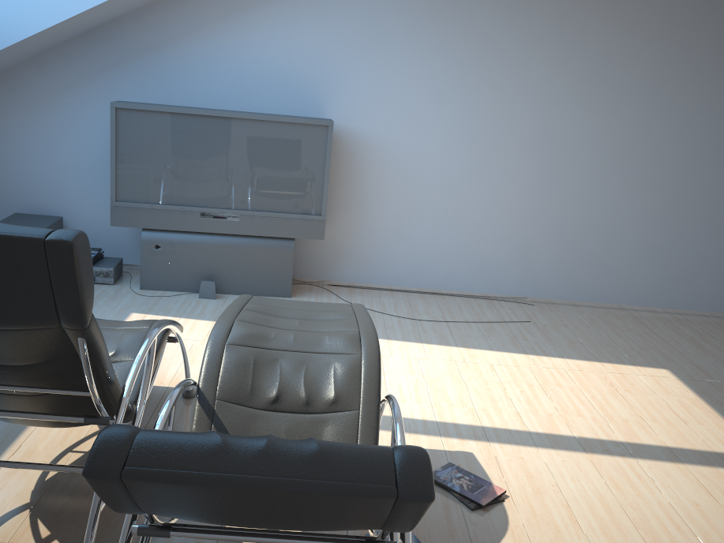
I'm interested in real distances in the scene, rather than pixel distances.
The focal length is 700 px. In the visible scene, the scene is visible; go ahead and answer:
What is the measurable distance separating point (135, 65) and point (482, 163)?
299 cm

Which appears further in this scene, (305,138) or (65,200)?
(65,200)

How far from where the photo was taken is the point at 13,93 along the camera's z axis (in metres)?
5.72

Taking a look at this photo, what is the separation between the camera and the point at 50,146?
5.84m

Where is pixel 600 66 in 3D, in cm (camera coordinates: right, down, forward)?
(196, -169, 581)

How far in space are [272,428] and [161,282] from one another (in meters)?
3.26

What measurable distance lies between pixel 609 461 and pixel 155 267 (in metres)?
3.65

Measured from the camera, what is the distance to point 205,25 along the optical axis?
5634mm

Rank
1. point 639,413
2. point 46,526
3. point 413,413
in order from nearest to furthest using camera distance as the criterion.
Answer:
point 46,526 → point 413,413 → point 639,413

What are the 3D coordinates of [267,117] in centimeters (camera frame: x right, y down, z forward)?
(-73, -119, 539)

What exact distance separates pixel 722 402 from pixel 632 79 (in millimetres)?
2780

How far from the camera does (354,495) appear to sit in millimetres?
1462

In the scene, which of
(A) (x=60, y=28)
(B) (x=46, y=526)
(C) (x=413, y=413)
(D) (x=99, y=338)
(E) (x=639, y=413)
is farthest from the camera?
(A) (x=60, y=28)

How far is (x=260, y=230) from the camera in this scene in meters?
5.61

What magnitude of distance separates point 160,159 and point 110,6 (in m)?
1.15

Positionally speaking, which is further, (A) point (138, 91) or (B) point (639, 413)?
(A) point (138, 91)

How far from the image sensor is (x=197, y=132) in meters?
5.37

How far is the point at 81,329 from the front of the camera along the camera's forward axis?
214 cm

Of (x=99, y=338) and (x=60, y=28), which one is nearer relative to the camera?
(x=99, y=338)

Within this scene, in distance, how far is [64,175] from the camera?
5905 millimetres

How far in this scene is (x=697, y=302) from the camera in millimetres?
6370

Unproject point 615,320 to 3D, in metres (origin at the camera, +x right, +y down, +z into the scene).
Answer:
(2.16, 0.42, 5.99)

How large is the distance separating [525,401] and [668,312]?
2.86 meters
